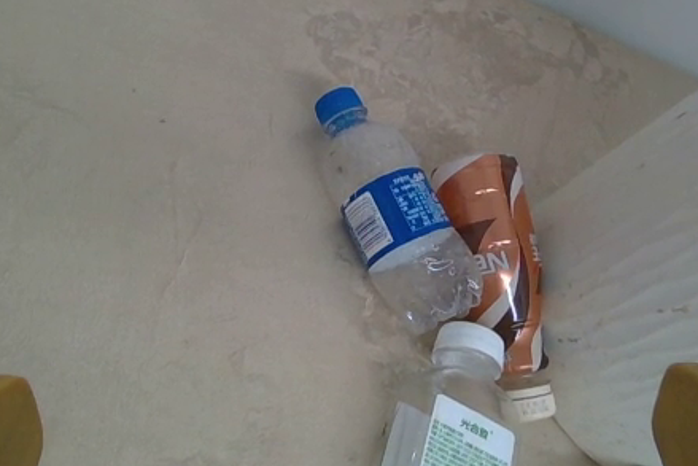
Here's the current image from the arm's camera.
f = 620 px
Input: Which is nearer to bumping into the top border of the picture: the blue-capped bottle at [422, 266] or the blue cap at [336, 102]?
Output: The blue cap
Input: Suppose the wrist-camera picture is spun 180 degrees. Of the blue-capped bottle at [422, 266] or the blue cap at [336, 102], which ends up closer to the image's top?
Output: The blue-capped bottle
